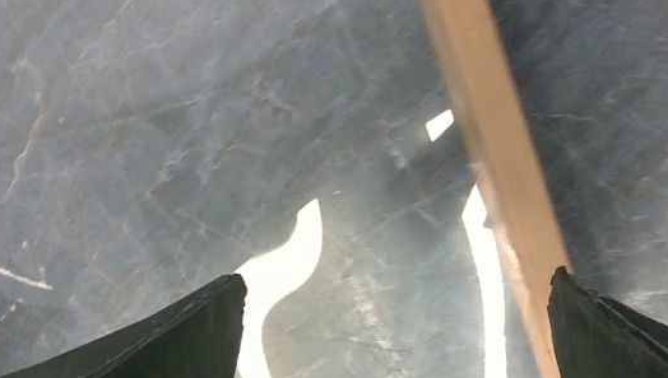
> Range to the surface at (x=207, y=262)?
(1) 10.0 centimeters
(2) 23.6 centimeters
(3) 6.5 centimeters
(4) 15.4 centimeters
2
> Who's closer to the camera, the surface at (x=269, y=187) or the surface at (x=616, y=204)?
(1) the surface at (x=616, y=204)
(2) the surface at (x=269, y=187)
1
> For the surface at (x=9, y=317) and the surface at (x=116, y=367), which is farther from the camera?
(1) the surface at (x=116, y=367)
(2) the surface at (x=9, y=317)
2
